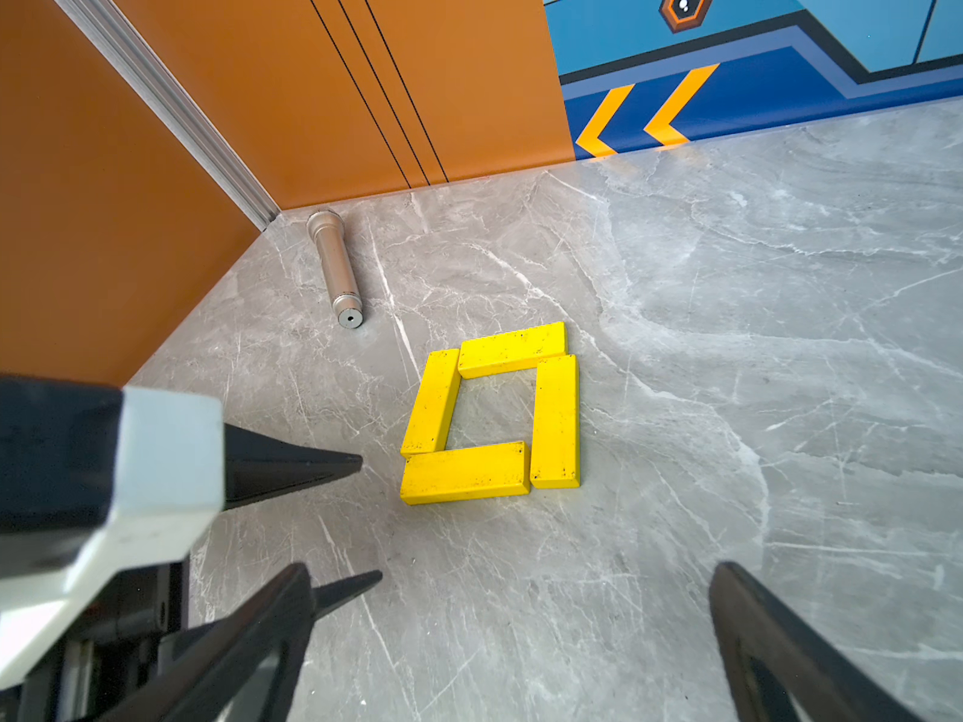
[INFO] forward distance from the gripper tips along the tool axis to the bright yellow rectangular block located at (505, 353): 0.231 m
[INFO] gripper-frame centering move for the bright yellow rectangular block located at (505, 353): left by 0.007 m; down by 0.058 m
